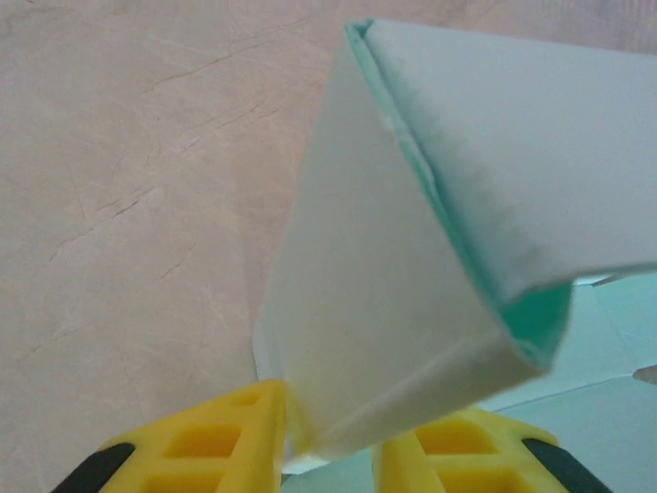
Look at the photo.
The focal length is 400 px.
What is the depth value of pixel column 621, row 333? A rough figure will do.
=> 6 in
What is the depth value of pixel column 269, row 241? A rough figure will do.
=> 6 in
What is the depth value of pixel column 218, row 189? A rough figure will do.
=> 6 in
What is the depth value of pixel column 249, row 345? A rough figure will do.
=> 5 in
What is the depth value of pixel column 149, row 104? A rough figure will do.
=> 6 in
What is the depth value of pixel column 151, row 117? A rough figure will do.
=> 6 in
